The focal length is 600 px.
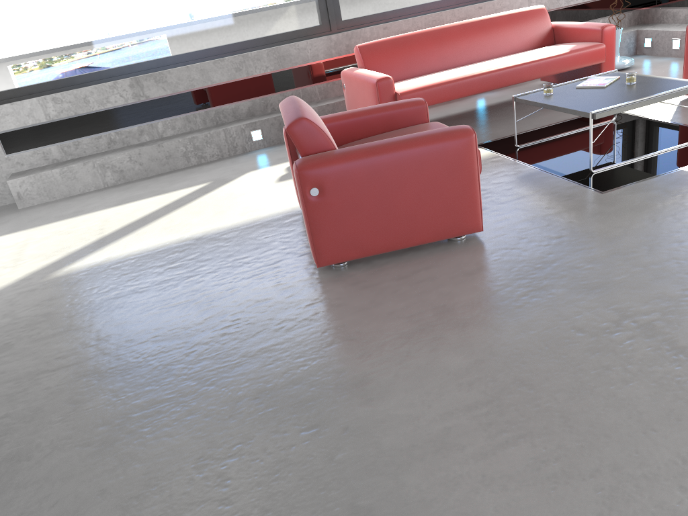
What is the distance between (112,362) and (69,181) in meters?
3.66

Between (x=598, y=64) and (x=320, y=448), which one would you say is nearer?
(x=320, y=448)

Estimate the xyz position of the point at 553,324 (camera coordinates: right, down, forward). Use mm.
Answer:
(931, 297, 2650)

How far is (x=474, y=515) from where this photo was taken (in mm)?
1826

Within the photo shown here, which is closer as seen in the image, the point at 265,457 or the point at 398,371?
the point at 265,457

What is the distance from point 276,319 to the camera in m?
3.11

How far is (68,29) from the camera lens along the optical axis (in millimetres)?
5950

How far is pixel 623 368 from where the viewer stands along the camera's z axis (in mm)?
2312

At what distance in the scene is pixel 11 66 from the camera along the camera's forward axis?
5.91m

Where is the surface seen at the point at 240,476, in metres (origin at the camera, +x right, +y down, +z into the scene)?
(-0.37, 0.79, 2.14)

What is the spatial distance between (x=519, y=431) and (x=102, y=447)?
1641 millimetres

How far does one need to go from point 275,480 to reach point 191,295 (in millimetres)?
1672

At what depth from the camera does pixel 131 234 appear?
185 inches

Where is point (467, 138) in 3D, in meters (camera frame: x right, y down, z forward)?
(0.69, -0.66, 3.30)

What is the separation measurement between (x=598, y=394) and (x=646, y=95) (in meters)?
2.86

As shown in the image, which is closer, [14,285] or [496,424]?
[496,424]

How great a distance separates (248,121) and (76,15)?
6.40 feet

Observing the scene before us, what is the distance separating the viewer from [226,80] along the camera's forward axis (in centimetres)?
646

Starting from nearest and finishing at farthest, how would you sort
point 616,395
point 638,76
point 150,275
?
point 616,395
point 150,275
point 638,76

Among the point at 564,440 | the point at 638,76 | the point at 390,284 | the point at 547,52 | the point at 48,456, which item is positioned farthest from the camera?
the point at 547,52

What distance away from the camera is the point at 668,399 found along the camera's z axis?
2.12 meters

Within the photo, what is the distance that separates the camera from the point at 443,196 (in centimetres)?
340

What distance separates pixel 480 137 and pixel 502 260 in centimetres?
250
